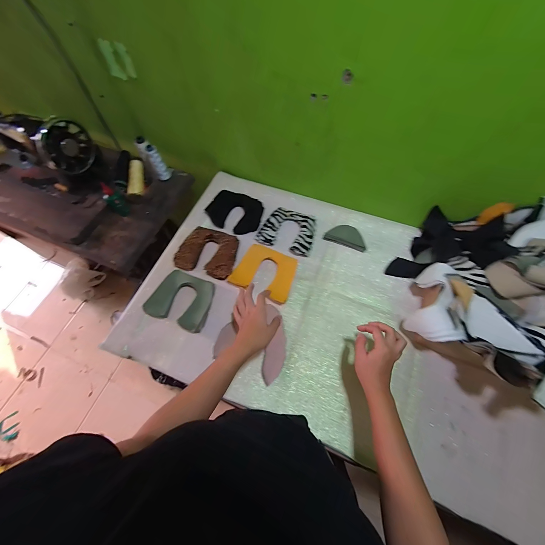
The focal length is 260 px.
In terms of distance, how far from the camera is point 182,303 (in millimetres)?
669

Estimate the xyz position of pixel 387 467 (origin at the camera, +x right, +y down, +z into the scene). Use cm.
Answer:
(16.2, 27.6, 36.3)

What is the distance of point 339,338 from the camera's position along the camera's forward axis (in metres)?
0.605

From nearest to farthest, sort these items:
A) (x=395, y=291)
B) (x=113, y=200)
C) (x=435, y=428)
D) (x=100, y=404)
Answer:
(x=435, y=428) → (x=395, y=291) → (x=113, y=200) → (x=100, y=404)

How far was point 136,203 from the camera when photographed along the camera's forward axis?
2.642 ft

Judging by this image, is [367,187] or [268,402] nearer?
[268,402]

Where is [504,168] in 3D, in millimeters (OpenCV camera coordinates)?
(553, -248, 612)

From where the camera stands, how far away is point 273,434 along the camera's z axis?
0.430 meters

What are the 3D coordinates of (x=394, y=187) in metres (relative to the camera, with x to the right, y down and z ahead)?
(0.370, -0.257, 0.778)

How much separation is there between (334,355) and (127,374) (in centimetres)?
121.2

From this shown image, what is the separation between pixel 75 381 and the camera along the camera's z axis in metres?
1.311

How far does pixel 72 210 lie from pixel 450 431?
1136 millimetres

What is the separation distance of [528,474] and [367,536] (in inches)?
14.73

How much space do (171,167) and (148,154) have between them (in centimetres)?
10.3

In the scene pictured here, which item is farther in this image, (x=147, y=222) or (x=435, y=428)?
(x=147, y=222)

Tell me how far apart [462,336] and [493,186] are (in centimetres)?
41.2

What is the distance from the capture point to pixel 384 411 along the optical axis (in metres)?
0.408

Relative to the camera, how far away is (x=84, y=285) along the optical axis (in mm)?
1469

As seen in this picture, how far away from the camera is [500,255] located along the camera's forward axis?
530 mm

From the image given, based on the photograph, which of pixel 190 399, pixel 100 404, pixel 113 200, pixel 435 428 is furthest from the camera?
pixel 100 404

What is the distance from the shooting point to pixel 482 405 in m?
0.528

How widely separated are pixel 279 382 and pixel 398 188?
65.1 cm

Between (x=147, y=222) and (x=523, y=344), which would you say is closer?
(x=523, y=344)
